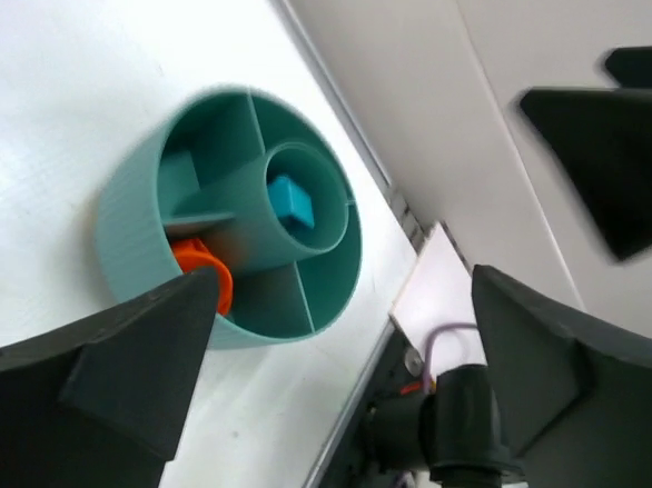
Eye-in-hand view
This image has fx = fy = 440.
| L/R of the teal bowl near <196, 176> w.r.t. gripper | left |
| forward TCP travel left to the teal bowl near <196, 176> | 13 cm |
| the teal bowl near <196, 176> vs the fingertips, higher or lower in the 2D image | higher |
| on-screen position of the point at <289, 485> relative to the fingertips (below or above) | below |
